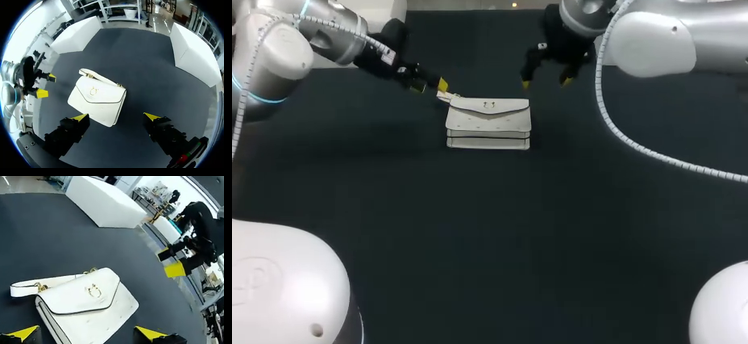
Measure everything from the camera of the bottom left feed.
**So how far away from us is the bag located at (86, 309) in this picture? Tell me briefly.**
Approximately 22.3 cm.

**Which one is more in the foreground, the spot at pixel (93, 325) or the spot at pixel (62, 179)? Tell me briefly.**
That's the spot at pixel (93, 325).

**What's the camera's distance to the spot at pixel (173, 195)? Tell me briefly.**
Approximately 476.7 cm.

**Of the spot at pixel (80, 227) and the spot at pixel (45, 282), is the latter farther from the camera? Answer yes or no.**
no

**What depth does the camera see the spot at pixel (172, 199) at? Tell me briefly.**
Roughly 483.1 cm from the viewpoint.

